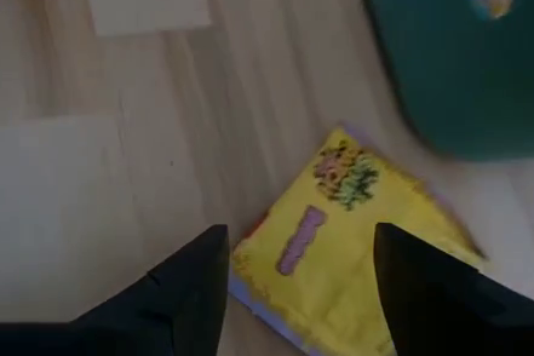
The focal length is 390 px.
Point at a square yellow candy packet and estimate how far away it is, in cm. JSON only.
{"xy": [302, 260], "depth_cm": 13.1}
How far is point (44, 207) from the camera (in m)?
0.12
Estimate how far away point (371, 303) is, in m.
0.13
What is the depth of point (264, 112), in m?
0.14
